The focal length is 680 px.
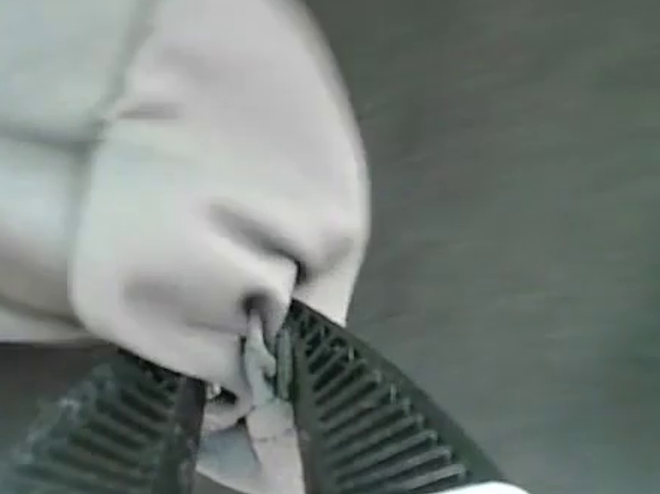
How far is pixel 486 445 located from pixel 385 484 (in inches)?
4.44

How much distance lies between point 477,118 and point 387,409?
3.63 inches

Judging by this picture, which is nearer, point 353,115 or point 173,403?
point 173,403

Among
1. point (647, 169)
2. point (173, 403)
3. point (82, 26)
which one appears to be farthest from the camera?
point (647, 169)

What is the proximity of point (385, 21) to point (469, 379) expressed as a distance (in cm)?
9.5

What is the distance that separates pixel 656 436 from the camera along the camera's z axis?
7.72 inches

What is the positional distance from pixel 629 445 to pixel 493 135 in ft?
0.310

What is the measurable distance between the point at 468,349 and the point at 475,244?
0.094 ft

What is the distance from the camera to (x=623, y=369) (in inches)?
7.48

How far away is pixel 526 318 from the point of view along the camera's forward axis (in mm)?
183

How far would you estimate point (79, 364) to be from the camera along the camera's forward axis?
6.63 inches

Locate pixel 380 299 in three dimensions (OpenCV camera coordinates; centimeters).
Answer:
(1.3, 1.3, 17.8)

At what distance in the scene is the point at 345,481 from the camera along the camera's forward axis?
0.286ft

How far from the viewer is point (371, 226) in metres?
0.172

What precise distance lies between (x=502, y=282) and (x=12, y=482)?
12.9 cm

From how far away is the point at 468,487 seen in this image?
8.6cm

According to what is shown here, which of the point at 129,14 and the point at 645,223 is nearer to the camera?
the point at 129,14

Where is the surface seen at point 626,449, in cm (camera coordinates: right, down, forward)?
(8.0, 5.5, 19.6)

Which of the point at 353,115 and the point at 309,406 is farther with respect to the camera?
the point at 353,115

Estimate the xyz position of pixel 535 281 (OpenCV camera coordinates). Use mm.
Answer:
(53, 9, 181)

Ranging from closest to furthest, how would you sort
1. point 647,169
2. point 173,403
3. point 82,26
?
point 173,403
point 82,26
point 647,169

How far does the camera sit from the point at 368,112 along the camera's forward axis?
165 millimetres

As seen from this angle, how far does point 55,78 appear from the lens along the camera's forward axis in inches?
5.47
